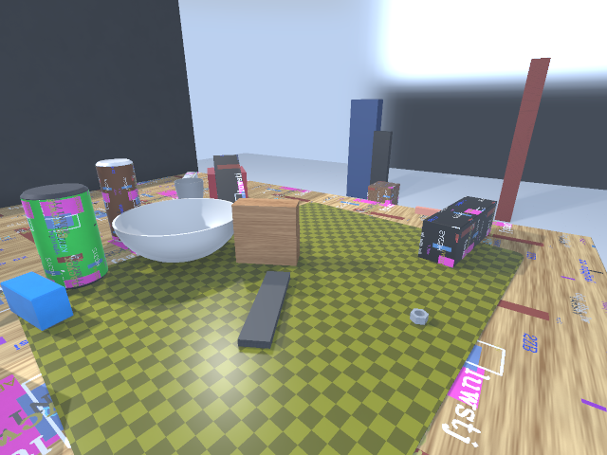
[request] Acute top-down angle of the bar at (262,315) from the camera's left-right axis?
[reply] 84°
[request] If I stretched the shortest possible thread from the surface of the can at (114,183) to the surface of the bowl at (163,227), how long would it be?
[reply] 1.8 centimetres
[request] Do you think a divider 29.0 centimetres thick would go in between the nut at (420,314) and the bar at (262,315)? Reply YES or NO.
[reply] NO
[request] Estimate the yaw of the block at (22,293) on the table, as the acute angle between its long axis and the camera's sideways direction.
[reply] 29°
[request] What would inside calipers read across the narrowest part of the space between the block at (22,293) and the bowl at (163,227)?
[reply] 9.0 centimetres
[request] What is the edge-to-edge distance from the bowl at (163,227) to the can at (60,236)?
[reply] 1.6 centimetres
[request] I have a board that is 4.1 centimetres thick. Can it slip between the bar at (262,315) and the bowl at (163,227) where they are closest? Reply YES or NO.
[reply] YES
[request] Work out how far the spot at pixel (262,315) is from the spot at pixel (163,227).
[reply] 29.6 centimetres
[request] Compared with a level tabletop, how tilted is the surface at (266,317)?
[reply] 0°
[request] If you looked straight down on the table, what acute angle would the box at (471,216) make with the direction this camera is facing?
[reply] 43°
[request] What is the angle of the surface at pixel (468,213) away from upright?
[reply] 90°
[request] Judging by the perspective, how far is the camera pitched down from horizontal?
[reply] 21°
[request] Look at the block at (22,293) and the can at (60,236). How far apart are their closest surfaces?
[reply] 1.7 centimetres
